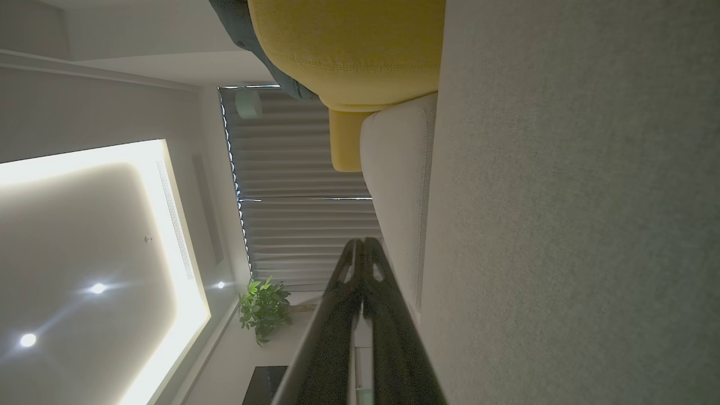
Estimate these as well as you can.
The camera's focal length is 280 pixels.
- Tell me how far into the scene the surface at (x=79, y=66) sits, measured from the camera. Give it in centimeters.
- Around 174.4 cm.
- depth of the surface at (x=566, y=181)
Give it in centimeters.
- The depth is 14.8 cm.
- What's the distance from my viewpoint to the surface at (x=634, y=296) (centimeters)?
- Around 11.5 cm.
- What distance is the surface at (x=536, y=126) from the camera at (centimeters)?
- Looks like 16.8 cm.
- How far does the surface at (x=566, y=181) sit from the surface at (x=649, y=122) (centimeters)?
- They're about 4.6 cm apart.
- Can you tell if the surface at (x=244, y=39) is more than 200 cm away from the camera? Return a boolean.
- False
